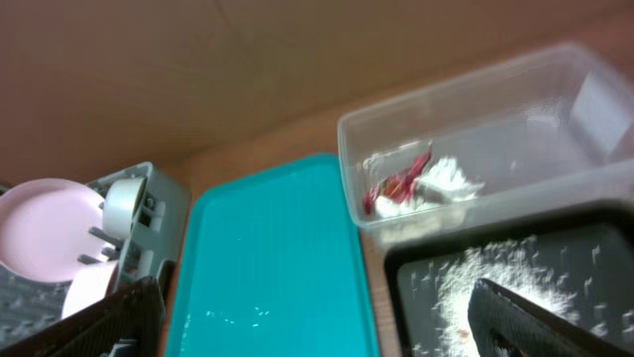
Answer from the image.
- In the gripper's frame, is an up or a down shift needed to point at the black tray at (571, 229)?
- It's down in the gripper's frame.
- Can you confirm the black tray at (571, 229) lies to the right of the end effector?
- Yes
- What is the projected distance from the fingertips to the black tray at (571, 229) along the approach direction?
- Looks like 0.241 m.
